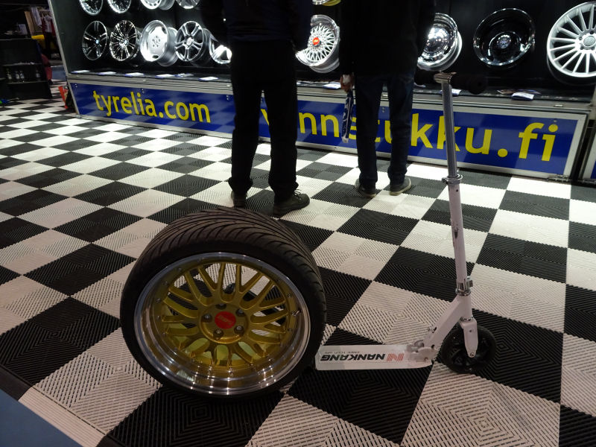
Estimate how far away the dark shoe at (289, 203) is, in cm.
282.5
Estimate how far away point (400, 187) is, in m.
3.074
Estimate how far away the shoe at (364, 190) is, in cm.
311.4
